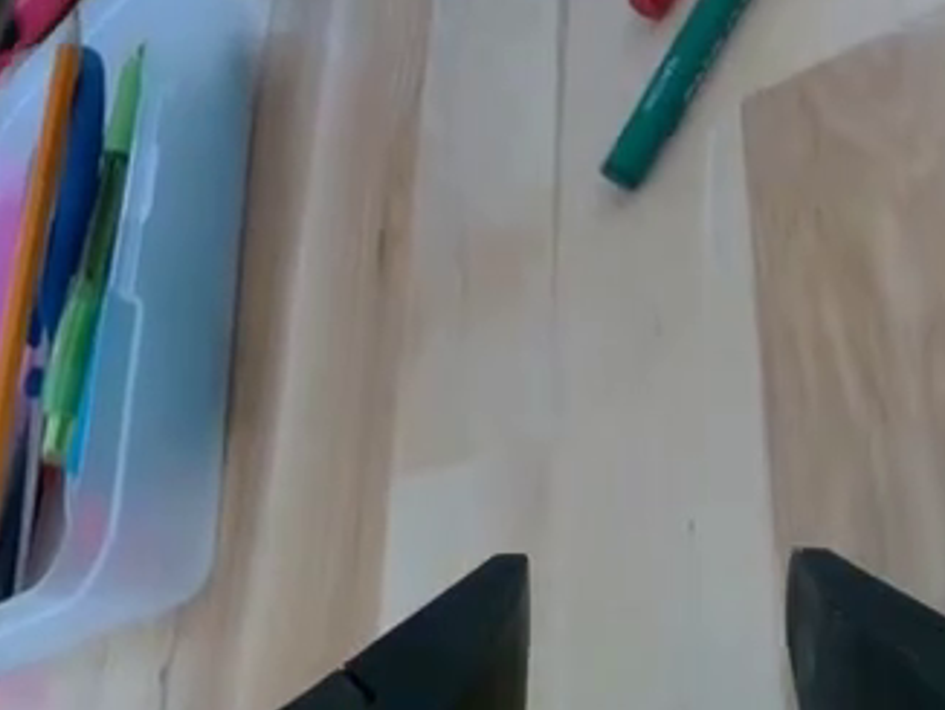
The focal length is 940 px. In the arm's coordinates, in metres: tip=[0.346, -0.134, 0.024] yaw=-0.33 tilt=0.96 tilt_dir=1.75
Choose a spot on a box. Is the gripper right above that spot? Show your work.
Box: pixel (123, 340)
Where the gripper would land: (787, 653)
Gap right in the image ≈ -0.150 m
Gap up in the image ≈ 0.090 m
Image right, in the arm's axes = (cos(yaw), sin(yaw)) = (cos(-0.33), sin(-0.33)) = (0.946, -0.324)
Image up, in the arm's axes = (-sin(yaw), cos(yaw)) = (0.324, 0.946)
Move = gap right × image right + gap up × image up = -0.150 × (0.946, -0.324) + 0.090 × (0.324, 0.946) = (-0.113, 0.134) m
New position = tip + move = (0.346, -0.134) + (-0.113, 0.134) = (0.233, 0.000) m
Distance to move = √((-0.113)² + 0.134²) = 0.175 m
Lined up (within 0.02 m)? 0.175 ≥ 0.02, so no
